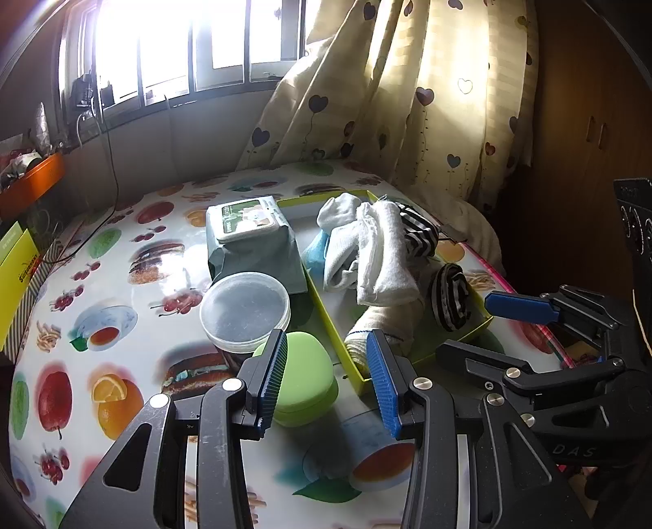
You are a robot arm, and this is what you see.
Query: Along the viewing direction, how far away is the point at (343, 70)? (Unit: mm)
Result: Approx. 414 millimeters
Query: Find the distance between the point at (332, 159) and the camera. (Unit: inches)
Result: Approx. 23.8 inches
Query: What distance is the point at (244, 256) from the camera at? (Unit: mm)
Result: Approx. 227 millimeters
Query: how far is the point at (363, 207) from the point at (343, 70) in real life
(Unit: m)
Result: Approx. 0.430 meters
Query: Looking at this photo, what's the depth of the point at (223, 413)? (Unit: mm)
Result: Approx. 63 millimeters
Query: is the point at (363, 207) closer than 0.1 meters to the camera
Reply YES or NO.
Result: NO
